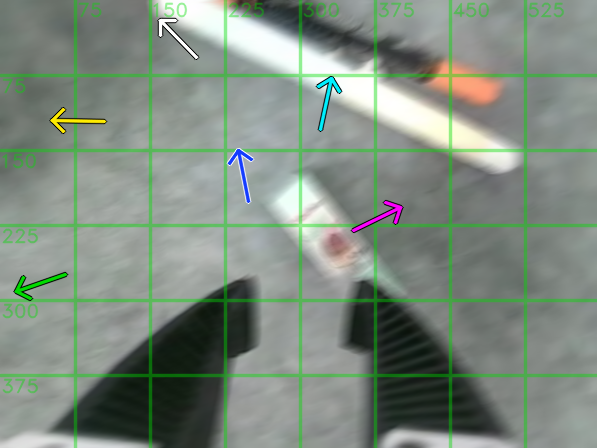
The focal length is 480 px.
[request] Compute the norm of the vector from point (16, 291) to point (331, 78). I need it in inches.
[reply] approx 5.4in
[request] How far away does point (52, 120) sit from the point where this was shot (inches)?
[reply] Around 6.6in.
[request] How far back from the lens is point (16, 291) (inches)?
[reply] Roughly 6.8in.
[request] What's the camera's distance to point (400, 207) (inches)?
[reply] 7.5in, roughly.
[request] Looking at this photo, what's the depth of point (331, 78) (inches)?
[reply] Estimated at 6.8in.
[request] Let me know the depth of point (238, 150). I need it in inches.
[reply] Roughly 7.0in.
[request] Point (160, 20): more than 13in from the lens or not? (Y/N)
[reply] N
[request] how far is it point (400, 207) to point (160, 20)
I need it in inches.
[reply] About 4.5in, straight-line.
